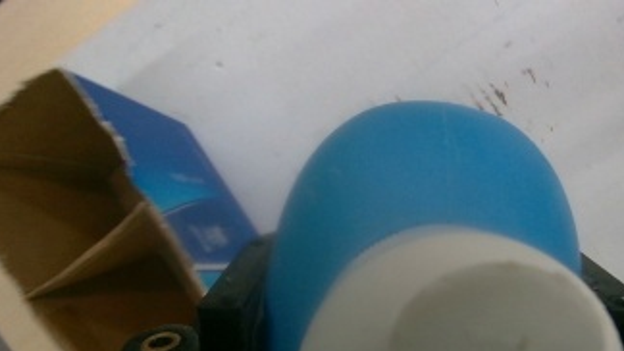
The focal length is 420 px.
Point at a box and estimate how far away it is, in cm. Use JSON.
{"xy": [108, 216], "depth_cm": 37.0}
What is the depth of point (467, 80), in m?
0.388
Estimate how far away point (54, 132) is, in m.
0.294
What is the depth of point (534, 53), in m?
0.384
